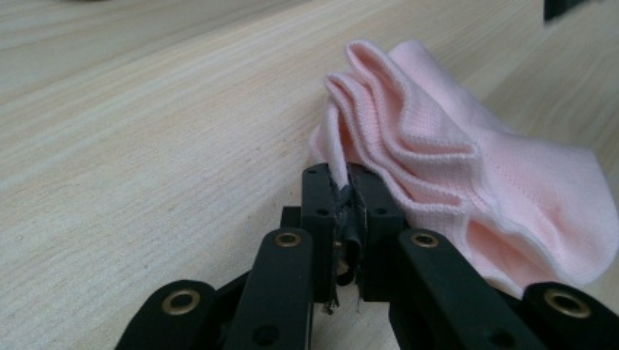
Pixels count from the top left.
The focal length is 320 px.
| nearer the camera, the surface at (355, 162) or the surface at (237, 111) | The surface at (355, 162) |
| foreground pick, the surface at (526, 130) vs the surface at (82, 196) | The surface at (82, 196) |
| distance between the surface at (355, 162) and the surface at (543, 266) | 6.0 cm |
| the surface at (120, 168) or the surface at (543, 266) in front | The surface at (543, 266) |
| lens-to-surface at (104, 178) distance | 10.6 cm |
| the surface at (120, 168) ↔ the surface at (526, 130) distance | 18.5 cm |
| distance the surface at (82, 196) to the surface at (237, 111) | 6.2 cm |
